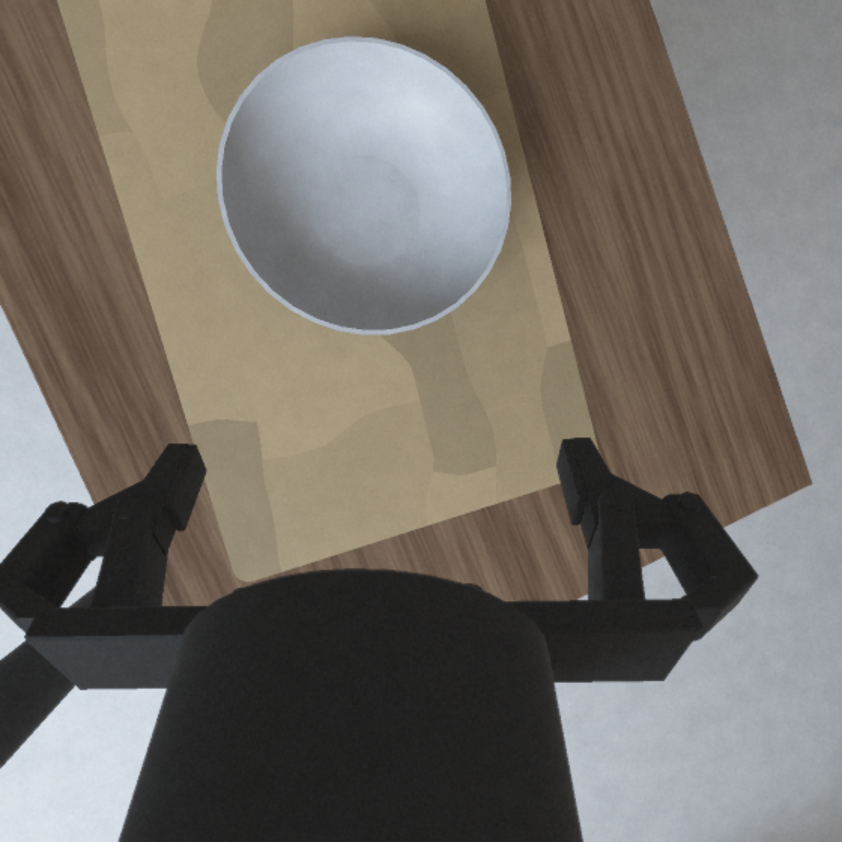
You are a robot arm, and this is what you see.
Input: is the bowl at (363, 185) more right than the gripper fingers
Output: Nope
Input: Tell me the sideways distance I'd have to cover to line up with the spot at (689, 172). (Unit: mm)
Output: right 229
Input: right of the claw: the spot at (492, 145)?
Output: Yep
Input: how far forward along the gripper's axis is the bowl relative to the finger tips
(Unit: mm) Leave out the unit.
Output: 306
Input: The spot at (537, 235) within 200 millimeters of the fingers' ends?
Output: Nope
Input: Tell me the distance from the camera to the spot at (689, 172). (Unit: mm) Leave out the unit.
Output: 438
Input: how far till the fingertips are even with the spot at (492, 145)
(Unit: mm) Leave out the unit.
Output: 298
